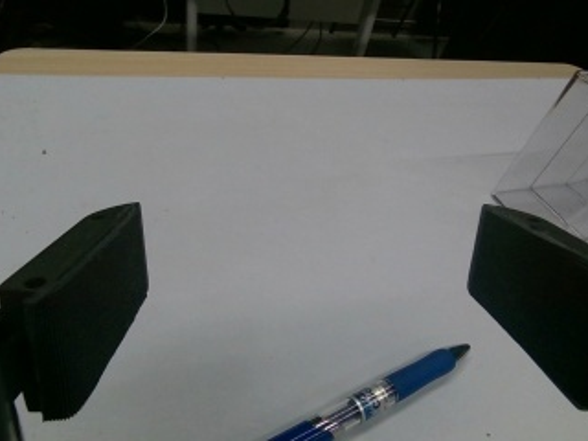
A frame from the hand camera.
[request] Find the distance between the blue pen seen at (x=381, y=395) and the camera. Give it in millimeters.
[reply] 177 mm.
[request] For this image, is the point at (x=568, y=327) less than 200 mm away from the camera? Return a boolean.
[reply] True
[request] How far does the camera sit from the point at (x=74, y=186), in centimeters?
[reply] 24 cm.
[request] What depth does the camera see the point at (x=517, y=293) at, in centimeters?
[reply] 9 cm.
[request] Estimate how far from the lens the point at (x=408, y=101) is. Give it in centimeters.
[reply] 41 cm.
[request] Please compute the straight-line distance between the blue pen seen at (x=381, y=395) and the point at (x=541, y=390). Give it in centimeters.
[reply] 9 cm.
